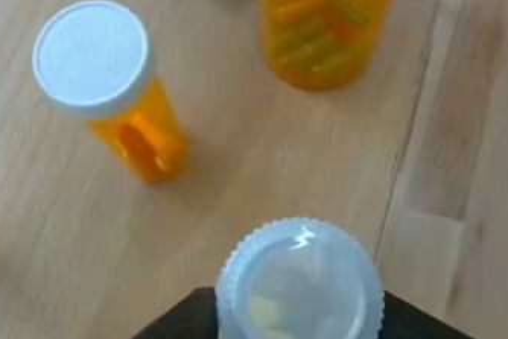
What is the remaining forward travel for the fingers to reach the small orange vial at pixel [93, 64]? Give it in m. 0.018 meters
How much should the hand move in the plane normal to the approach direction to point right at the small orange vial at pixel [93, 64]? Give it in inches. left by 1.8 inches, then up by 2.1 inches
